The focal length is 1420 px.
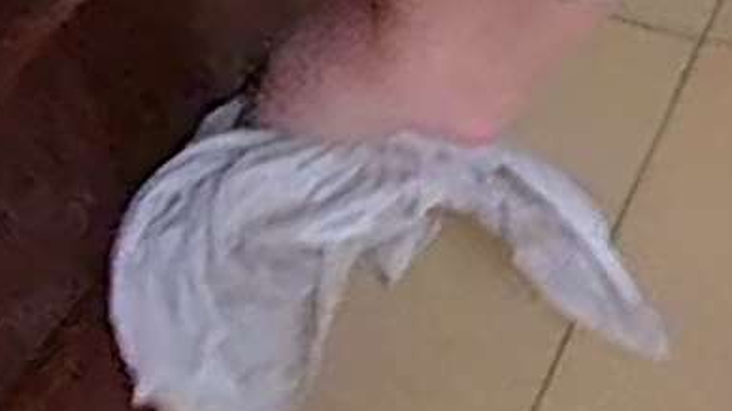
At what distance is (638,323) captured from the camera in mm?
478

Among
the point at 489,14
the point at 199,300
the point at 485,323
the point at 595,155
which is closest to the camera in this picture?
the point at 489,14

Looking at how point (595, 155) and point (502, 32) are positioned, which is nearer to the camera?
point (502, 32)

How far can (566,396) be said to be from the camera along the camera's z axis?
0.540 metres

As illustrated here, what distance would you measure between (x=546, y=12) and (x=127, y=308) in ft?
0.534

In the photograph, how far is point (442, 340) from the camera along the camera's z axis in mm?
566

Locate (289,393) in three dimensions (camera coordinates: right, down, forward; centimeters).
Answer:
(-2.7, 6.6, 49.9)

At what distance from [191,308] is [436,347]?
0.149 metres

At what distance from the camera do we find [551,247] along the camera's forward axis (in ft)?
1.551

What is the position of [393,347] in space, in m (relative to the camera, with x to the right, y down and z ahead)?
(0.011, 0.057, 0.566)

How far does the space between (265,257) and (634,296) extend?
12.6 centimetres

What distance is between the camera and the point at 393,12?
0.409 meters

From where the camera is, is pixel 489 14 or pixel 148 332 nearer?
pixel 489 14

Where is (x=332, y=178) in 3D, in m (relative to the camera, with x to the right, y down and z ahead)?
(-0.010, -0.008, 0.436)

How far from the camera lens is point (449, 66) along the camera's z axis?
408 mm

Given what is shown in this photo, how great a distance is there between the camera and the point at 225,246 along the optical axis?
1.423 feet

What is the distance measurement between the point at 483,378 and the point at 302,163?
0.503ft

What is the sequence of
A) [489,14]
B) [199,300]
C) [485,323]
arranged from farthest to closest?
[485,323]
[199,300]
[489,14]

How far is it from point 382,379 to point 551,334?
69 millimetres

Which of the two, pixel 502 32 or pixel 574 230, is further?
pixel 574 230

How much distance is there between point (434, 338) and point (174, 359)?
0.143 meters

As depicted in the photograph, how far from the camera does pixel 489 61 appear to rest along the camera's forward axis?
0.404 m

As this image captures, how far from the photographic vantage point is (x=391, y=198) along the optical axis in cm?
43.1
